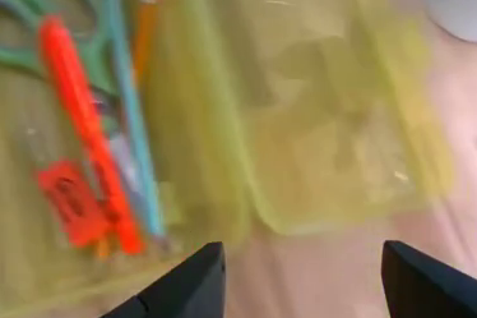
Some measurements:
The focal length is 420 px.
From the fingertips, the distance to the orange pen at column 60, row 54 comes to 19.2 cm.
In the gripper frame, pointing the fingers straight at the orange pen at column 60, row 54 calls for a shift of 12.5 cm left and 4.5 cm up.
